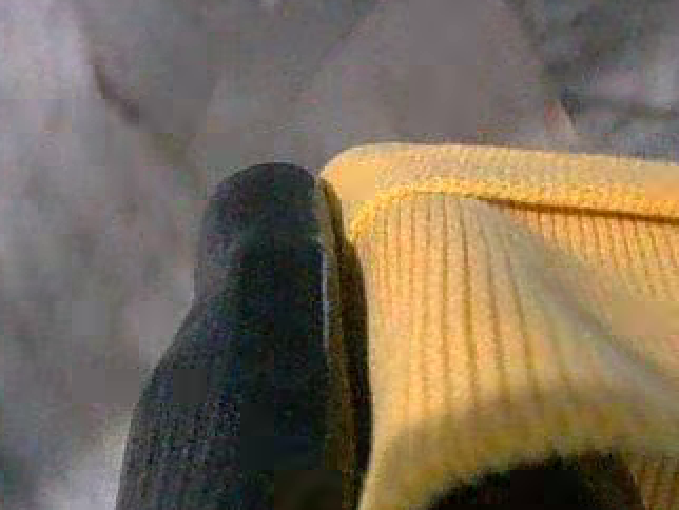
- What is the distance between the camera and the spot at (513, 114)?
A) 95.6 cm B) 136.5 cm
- A
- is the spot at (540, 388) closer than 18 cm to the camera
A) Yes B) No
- A
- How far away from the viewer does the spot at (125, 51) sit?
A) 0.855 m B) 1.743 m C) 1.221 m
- A
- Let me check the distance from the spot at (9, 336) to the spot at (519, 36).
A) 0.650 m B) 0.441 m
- A
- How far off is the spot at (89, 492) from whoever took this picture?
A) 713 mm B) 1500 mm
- A
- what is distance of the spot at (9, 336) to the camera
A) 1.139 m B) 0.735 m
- B
